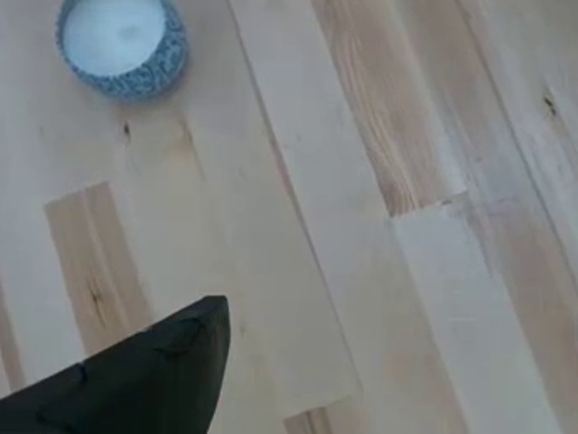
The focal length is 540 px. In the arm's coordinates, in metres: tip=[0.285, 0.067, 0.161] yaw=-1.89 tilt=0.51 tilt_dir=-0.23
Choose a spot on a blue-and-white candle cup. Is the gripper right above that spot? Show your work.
Blue-and-white candle cup: pixel (119, 29)
Spot straight below the gripper: (394, 314)
Offset right in the image ~ -0.139 m
Offset up in the image ~ 0.145 m
Image right, in the arm's axes = (cos(yaw), sin(yaw)) = (cos(-1.89), sin(-1.89)) = (-0.314, -0.949)
Image up, in the arm's axes = (-sin(yaw), cos(yaw)) = (0.949, -0.314)
Move = offset right * image right + offset up * image up = -0.139 * (-0.314, -0.949) + 0.145 * (0.949, -0.314) = (0.181, 0.086) m
New position = tip + move = (0.285, 0.067) + (0.181, 0.086) = (0.466, 0.153) m
Length of the move = sqrt(0.181**2 + 0.086**2) = 0.200 m
Lined up (within 0.02 m)? 0.200 >= 0.02, so no
